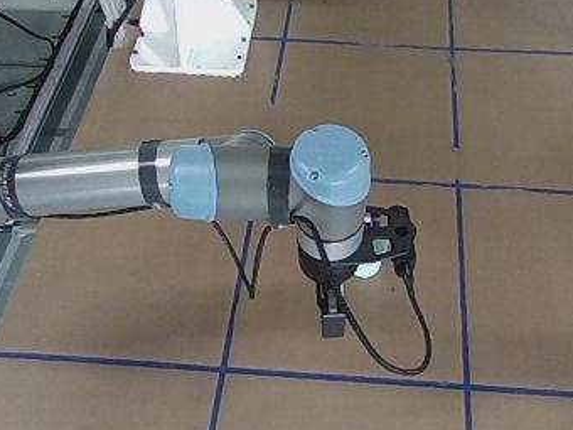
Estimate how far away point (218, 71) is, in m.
1.409
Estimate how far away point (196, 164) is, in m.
0.591
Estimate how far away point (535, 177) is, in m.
1.251
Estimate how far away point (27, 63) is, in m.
2.459
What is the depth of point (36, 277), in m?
1.118
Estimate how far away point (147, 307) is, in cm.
108.8
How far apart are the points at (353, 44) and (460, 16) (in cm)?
28.8
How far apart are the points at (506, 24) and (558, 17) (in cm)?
13.2
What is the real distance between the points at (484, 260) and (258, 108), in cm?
57.9
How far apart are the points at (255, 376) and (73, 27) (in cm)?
211.1
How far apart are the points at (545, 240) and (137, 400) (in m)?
0.768
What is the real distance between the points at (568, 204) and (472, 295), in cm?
28.8
